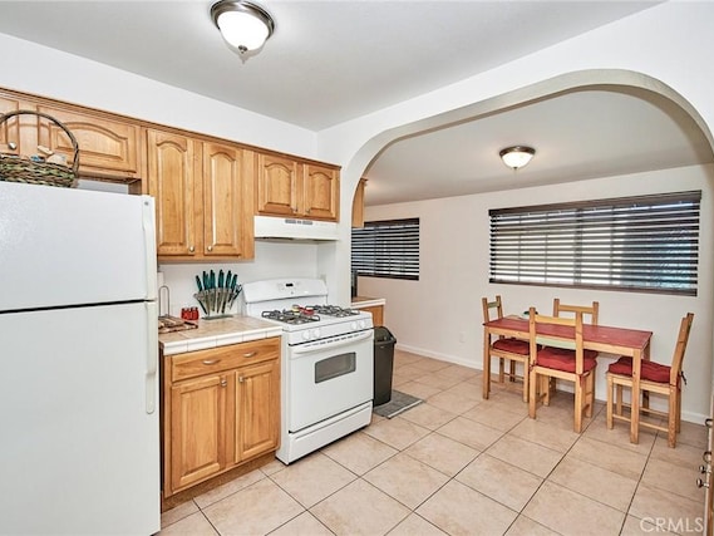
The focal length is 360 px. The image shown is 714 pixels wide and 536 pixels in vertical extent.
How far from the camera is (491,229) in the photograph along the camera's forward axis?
15.6ft

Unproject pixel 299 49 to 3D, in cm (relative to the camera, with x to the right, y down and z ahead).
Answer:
(-31, -119, 199)

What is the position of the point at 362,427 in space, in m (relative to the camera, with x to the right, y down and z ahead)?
(0.04, 1.28, 2.93)

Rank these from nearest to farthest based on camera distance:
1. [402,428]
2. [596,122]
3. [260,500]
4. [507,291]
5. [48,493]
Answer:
1. [48,493]
2. [260,500]
3. [596,122]
4. [402,428]
5. [507,291]

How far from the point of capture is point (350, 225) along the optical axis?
3.24 m

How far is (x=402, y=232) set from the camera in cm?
585

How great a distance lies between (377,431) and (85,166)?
8.75 ft

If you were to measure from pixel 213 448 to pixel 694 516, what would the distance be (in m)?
2.75

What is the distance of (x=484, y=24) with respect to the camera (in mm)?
1748

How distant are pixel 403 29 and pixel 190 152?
1.45 metres

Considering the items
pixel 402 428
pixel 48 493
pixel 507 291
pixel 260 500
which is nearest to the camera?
pixel 48 493

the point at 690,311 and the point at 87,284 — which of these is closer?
the point at 87,284

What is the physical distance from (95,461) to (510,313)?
431 cm

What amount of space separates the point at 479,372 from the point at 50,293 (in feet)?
14.6

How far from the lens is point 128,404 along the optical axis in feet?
5.56

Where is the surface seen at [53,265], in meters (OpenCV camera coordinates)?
(-1.24, -0.01, 1.50)

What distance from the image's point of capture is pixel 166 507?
2.02 m

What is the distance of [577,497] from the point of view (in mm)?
2170

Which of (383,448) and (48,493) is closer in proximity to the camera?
(48,493)

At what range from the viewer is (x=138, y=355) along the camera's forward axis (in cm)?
172

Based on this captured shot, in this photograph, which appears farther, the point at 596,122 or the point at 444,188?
the point at 444,188

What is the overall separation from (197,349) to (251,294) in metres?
0.82

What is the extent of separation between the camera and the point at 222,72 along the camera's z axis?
7.47ft
